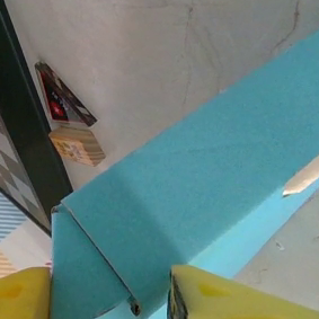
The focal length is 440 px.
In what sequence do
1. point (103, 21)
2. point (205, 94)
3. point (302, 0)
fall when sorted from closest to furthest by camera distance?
1. point (302, 0)
2. point (205, 94)
3. point (103, 21)

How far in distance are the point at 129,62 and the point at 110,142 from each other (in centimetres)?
10.4

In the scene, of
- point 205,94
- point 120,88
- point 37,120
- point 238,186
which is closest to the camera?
point 238,186

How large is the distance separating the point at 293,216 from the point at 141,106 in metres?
0.116

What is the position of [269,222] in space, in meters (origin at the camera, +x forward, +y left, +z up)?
(0.142, -0.033, -0.019)

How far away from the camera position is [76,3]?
275 mm

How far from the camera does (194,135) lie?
0.382ft

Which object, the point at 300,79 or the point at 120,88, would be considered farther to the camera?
the point at 120,88

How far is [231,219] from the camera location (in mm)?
106

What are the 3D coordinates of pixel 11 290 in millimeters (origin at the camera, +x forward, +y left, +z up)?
(80, 27, -24)

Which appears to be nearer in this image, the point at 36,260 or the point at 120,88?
the point at 120,88

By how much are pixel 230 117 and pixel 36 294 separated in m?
0.069

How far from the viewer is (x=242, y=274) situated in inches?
13.88

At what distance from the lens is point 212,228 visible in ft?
0.342

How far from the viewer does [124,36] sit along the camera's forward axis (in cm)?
26.3

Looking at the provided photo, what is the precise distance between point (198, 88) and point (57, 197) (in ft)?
1.007

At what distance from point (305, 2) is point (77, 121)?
0.766 ft

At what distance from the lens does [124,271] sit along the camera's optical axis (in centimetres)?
9.7

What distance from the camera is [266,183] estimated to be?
11.2 cm

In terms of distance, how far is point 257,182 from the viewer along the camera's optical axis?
0.112 metres

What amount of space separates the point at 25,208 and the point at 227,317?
0.527m

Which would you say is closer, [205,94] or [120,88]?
[205,94]

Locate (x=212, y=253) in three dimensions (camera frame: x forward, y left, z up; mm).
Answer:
(111, -12, -22)
